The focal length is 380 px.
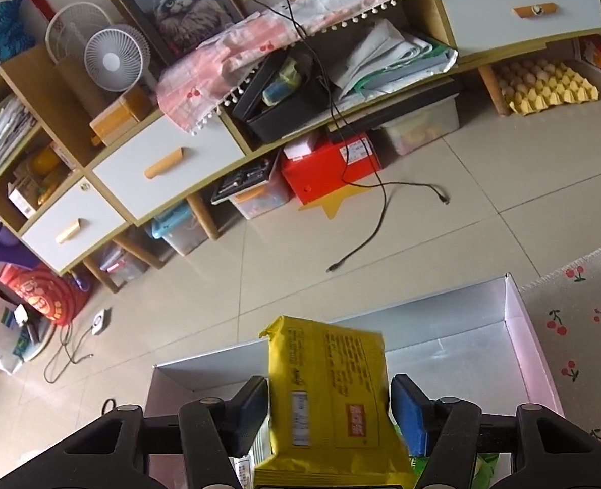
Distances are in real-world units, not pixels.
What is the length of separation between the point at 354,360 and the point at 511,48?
2.902ft

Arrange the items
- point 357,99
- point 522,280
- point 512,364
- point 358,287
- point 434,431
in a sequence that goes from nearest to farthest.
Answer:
point 434,431
point 512,364
point 522,280
point 358,287
point 357,99

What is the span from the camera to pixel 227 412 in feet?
0.299

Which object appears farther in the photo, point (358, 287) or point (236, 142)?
point (236, 142)

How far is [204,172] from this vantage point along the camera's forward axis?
2.883 ft

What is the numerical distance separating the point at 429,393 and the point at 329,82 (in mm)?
760

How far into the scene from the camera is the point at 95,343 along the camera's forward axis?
3.389 ft

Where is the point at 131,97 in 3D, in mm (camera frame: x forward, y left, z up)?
(778, 398, 353)

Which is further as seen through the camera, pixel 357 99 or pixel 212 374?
pixel 357 99

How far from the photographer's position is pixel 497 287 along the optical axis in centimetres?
18.0

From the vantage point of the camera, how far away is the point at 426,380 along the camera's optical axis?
198mm

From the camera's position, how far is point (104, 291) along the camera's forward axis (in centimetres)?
120.5

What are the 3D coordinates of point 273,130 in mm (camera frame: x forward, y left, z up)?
(817, 62, 255)

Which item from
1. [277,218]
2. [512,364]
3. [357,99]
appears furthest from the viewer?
[277,218]

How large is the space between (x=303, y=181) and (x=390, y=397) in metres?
0.817

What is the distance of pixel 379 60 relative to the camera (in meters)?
0.747

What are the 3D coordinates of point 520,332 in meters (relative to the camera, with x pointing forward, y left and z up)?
(0.168, -0.114, -0.043)

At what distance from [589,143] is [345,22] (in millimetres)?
601

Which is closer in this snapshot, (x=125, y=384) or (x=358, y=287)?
(x=358, y=287)

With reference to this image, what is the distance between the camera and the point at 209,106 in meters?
0.764

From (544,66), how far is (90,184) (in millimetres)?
1293

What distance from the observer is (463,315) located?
197 mm

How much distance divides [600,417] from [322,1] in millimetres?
826
